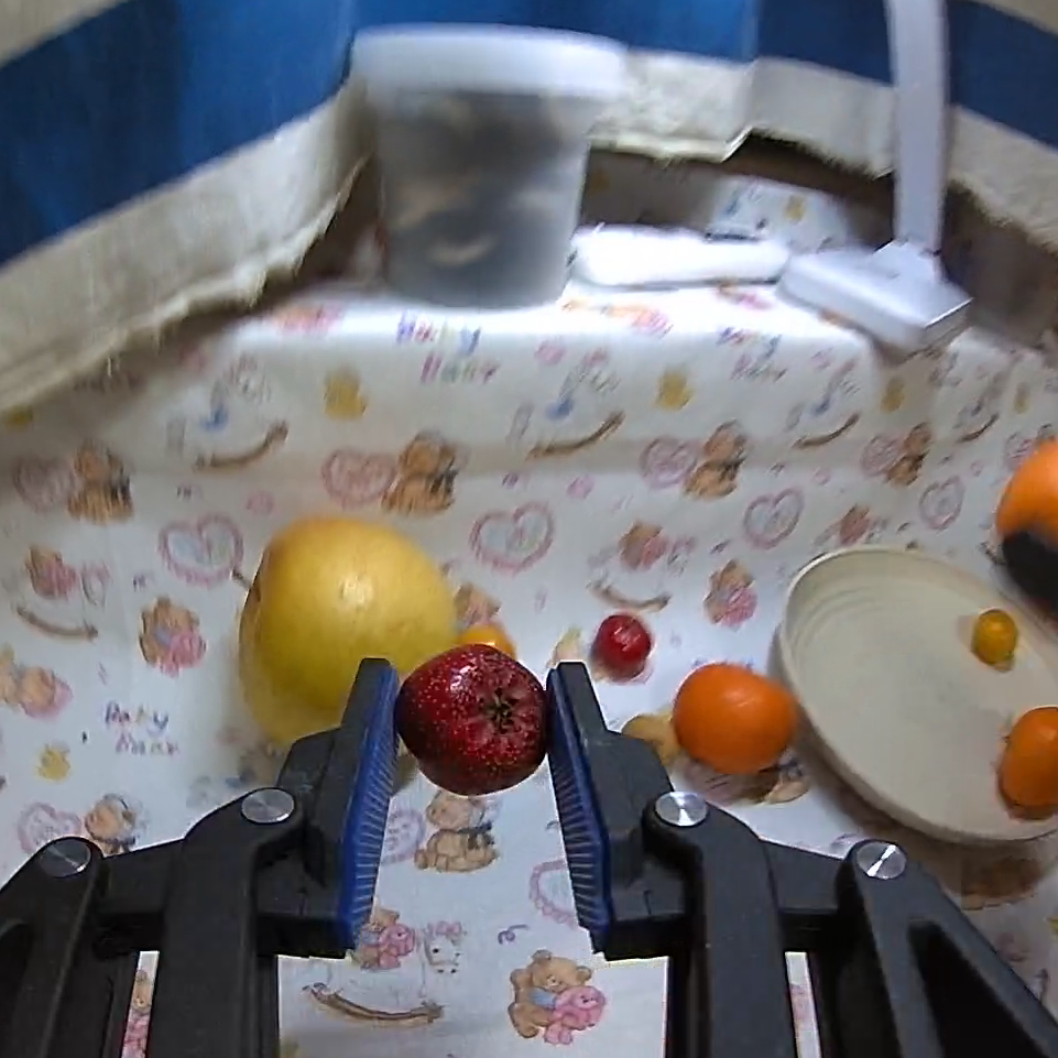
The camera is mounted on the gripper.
Question: To nest the small orange fruit at pixel (733, 716) onto the small red fruit at pixel (470, 711), which horizontal direction must the small orange fruit at pixel (733, 716) move as the camera sees it: left or right?
1: right
2: left
Answer: 2

Question: If a strip of tape covers one side edge of the picture far enough to hide the small red fruit at pixel (470, 711) but not the small orange fruit at pixel (733, 716), which edge is it on: right or left?
1: right
2: left
Answer: 2

Question: Which would a lidar pulse from the camera bounce back from later: the small orange fruit at pixel (733, 716) or the small red fruit at pixel (470, 711)?
1: the small orange fruit
2: the small red fruit
Answer: 1

Question: Sorting detections by x descending, would the cream plate at pixel (911, 716) come before or after an object sitting exactly at the image centre?
1: after
2: before
Answer: 2

